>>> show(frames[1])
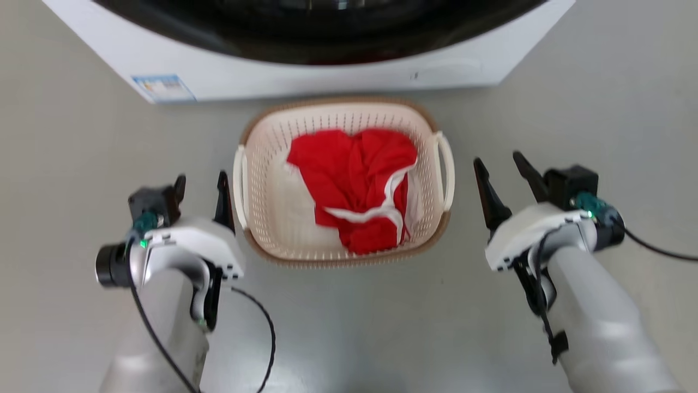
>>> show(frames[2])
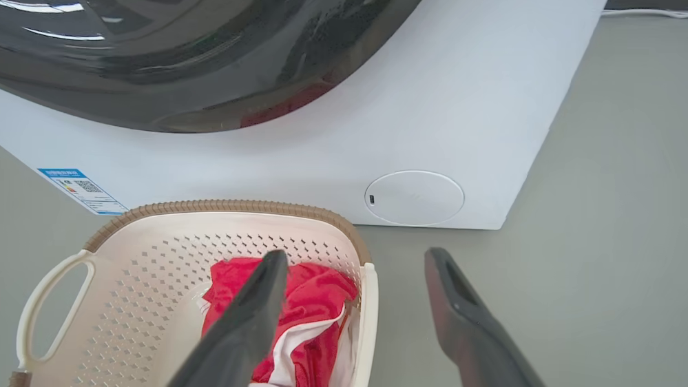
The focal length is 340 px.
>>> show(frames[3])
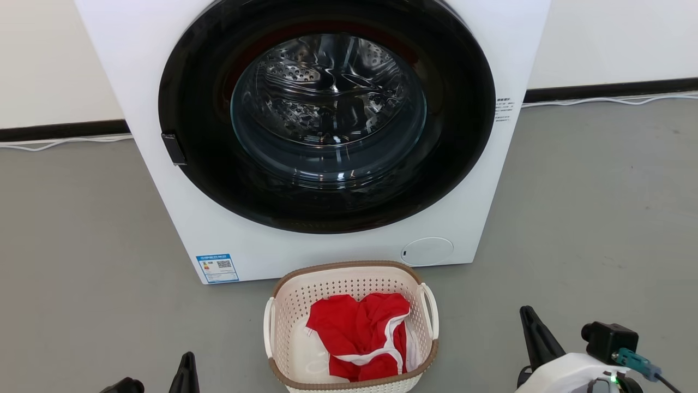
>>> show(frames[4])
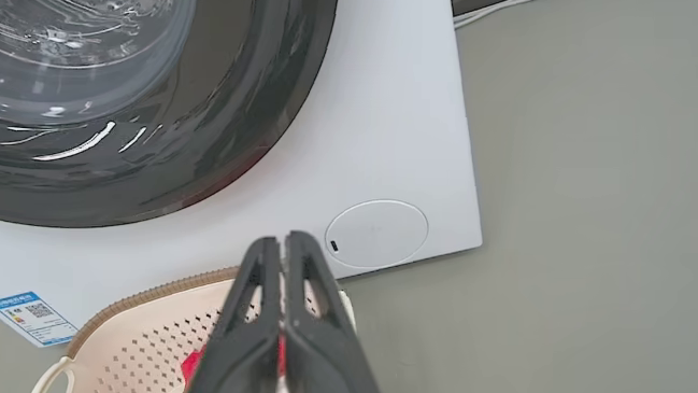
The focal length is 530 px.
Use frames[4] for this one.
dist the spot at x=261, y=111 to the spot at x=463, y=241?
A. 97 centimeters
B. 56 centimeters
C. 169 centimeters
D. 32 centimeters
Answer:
D.
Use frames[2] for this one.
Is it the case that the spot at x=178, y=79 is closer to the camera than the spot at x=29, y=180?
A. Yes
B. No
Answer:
A.
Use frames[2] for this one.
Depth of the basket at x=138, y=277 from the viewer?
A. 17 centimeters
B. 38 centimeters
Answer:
B.
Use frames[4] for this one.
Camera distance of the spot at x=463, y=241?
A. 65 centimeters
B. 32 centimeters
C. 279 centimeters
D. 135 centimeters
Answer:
A.
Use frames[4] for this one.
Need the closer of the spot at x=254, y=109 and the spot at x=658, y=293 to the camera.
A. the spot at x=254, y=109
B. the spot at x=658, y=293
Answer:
A.
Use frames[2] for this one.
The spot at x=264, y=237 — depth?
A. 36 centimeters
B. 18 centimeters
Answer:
A.
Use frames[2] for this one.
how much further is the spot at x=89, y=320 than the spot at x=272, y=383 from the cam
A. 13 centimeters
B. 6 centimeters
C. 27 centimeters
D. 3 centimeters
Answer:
B.
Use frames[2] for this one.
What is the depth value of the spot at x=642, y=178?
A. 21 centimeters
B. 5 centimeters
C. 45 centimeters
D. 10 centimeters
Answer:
C.
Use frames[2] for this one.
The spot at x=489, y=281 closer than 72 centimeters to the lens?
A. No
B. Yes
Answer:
B.
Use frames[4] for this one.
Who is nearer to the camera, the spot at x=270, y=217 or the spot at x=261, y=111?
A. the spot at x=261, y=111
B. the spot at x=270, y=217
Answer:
A.
